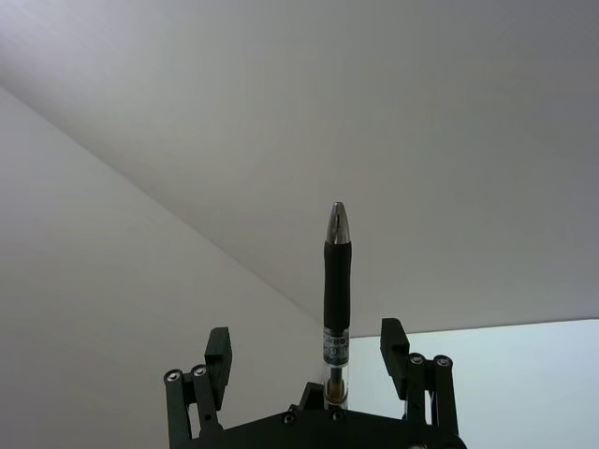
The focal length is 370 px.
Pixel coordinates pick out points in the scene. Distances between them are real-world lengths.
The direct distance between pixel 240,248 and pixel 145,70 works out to 41 cm.
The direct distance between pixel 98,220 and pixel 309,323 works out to 47 cm.
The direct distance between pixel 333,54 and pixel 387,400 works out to 51 cm.
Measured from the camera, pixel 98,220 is 67 cm away.
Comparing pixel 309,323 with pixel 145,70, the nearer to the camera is pixel 145,70.
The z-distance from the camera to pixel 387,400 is 58 cm.
